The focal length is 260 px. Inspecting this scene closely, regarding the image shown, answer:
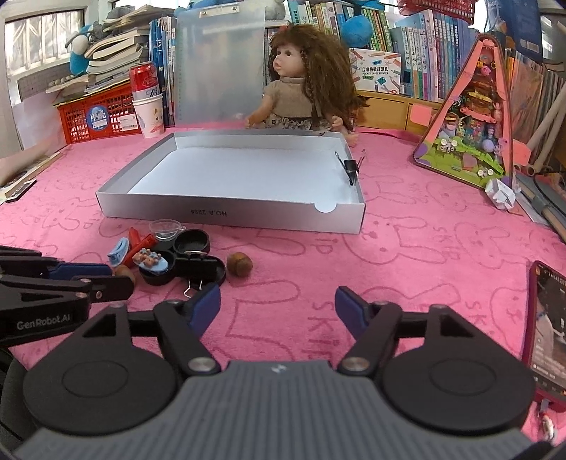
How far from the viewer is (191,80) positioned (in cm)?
54.4

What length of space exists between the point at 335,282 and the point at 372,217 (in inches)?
4.16

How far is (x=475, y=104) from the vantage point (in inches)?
11.52

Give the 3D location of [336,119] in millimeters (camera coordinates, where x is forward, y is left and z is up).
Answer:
(418, -96, 181)

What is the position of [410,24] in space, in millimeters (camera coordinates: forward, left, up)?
(430, -309, 475)

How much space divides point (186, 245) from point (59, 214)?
0.252 m

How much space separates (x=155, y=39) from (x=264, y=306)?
65.6cm

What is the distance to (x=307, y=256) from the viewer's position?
0.755ft

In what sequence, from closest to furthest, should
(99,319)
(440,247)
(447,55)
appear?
1. (99,319)
2. (440,247)
3. (447,55)

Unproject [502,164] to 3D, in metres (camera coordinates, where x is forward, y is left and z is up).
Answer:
(0.297, -0.351, 0.096)

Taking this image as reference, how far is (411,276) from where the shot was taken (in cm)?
20.6

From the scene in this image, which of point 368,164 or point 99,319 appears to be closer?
point 99,319

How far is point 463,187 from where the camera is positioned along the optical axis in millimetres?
339

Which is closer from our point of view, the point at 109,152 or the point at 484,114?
the point at 484,114

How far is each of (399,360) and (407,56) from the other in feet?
2.030

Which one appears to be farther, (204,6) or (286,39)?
(204,6)

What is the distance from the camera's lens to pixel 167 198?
0.248 metres

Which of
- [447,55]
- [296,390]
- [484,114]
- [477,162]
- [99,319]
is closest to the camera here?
[296,390]

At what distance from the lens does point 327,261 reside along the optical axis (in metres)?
0.225

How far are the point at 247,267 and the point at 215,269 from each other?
0.026m

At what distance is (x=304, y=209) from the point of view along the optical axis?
239 millimetres

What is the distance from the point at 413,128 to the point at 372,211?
359 millimetres

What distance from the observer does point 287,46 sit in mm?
392
